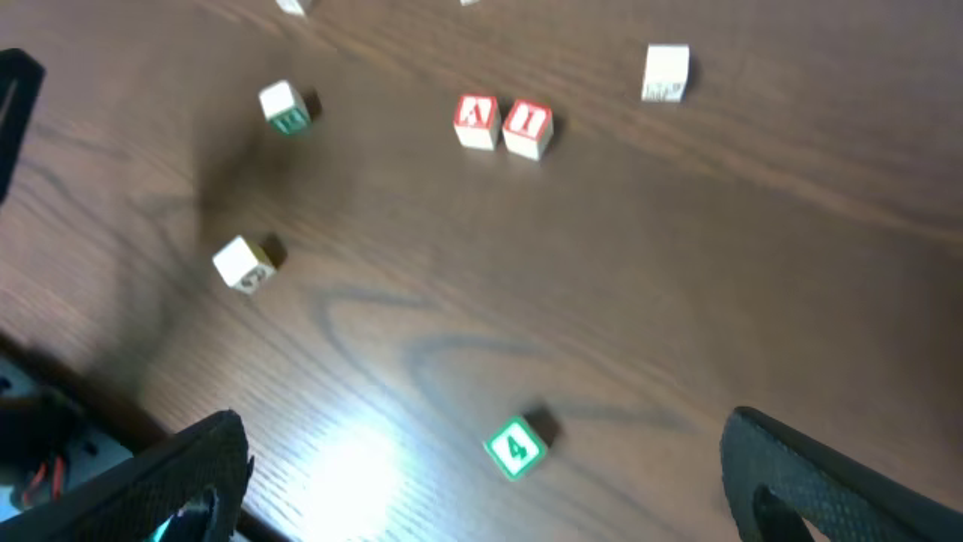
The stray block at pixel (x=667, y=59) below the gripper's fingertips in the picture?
No.
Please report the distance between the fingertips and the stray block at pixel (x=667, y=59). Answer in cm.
That's about 36.8 cm.
